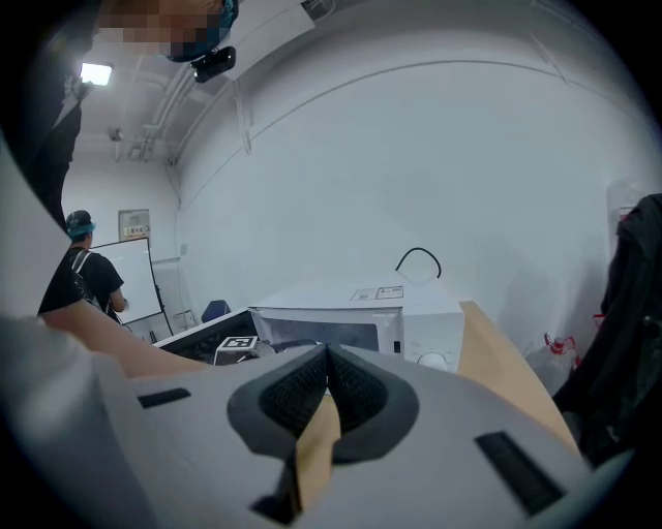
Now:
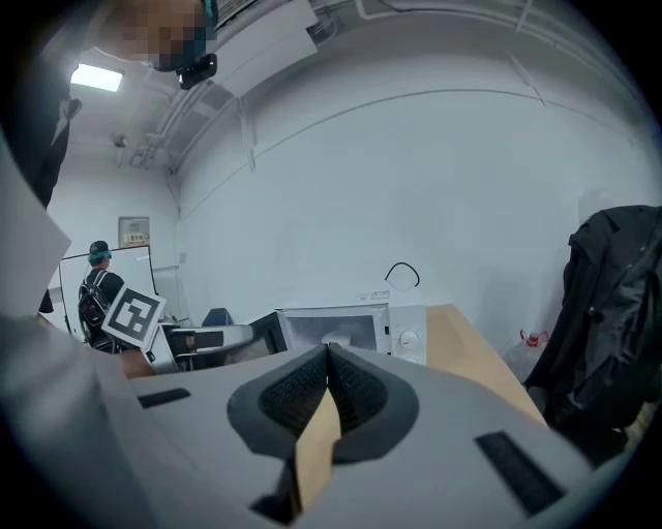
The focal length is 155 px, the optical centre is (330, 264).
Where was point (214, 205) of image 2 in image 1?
[211, 193]
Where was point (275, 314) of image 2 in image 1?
[248, 313]
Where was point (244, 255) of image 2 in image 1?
[241, 244]
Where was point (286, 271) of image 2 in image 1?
[283, 260]
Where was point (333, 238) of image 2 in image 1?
[334, 222]
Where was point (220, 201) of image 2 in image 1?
[217, 189]
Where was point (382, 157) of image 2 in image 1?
[390, 128]
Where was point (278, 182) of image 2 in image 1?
[274, 163]
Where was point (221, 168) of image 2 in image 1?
[218, 155]
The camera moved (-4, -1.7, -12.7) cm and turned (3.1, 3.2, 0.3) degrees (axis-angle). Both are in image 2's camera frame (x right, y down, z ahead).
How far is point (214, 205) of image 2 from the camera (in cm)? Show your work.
In image 1: (211, 193)
Lens distortion: too large to triangulate
Depth by eye ≈ 130.9 cm
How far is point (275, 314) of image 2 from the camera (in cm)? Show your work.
In image 1: (248, 313)
Lens distortion: too large to triangulate
Depth by eye ≈ 44.2 cm
